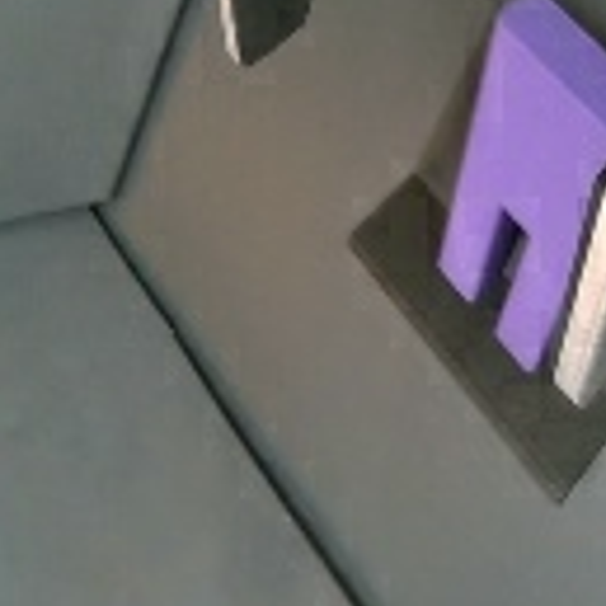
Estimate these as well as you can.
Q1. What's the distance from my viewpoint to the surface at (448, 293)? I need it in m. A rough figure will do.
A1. It's about 0.30 m away.

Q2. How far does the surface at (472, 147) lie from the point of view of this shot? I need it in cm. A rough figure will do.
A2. It's roughly 26 cm from the lens.

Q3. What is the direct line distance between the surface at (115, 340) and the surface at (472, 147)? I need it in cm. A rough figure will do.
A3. Roughly 25 cm.

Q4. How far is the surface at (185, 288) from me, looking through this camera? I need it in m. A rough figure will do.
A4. Estimated at 0.43 m.

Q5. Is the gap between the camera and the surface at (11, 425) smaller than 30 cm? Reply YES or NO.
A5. NO

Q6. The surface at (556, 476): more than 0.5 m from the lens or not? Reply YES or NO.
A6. NO

